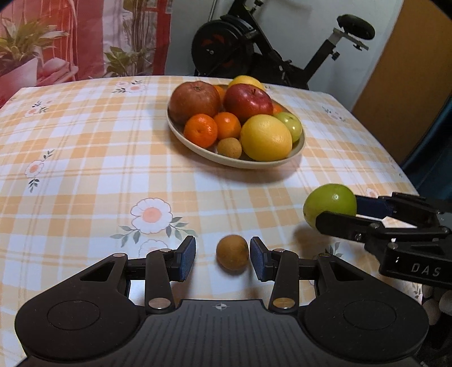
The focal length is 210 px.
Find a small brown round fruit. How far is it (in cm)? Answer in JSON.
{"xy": [233, 254], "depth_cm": 15.0}
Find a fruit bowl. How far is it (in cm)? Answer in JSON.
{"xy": [243, 162], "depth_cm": 21.6}
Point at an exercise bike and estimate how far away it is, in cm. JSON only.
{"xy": [223, 43], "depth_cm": 107.8}
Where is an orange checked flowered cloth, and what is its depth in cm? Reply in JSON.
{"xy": [98, 179], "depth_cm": 20.0}
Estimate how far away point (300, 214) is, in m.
0.222
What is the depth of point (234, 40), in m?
1.026
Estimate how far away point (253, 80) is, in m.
0.295
